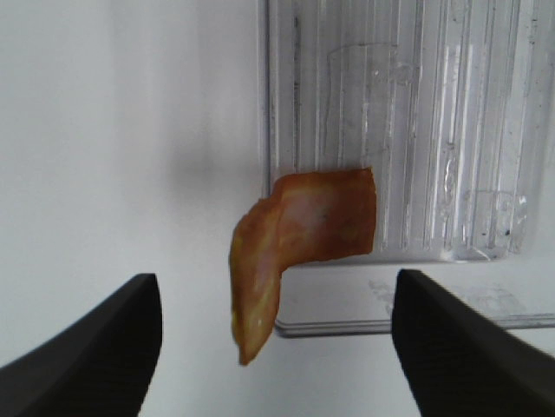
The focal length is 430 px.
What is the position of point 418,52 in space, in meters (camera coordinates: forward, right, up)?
(0.197, 0.065, 0.063)

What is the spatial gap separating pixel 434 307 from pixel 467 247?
0.138 meters

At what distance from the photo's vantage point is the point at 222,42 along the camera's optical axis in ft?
0.624

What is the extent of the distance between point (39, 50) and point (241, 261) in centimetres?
13.9

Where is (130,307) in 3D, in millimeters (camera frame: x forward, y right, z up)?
(97, -33, -27)

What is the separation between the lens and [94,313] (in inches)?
3.69

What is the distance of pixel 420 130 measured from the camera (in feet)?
0.671

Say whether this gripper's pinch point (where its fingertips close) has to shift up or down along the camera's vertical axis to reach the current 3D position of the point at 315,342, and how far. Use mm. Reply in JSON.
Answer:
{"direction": "down", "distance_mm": 48}

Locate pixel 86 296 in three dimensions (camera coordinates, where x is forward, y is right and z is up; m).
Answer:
(0.209, -0.092, -0.052)

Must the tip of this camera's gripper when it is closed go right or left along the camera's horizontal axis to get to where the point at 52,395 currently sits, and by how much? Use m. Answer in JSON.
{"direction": "left", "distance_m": 0.033}

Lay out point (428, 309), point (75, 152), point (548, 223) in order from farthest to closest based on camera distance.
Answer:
point (548, 223), point (75, 152), point (428, 309)

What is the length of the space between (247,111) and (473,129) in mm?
108

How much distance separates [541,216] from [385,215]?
3.17 inches

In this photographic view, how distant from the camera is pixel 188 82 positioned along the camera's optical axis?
0.193 meters

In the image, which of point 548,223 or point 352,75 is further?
point 548,223

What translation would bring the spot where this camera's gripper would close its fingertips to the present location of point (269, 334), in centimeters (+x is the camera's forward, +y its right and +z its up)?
(1.9, -0.2, -1.5)

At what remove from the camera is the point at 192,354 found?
8.64 inches

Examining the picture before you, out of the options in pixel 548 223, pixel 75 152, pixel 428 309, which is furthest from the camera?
pixel 548 223

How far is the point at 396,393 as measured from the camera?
0.233 m

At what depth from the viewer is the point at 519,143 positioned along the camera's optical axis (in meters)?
0.208

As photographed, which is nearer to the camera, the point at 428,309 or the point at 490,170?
the point at 428,309

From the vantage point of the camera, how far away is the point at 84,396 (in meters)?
0.075

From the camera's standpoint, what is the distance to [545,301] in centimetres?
22.8

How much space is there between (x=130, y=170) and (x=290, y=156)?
75mm

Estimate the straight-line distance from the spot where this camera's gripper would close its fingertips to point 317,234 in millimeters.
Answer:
86
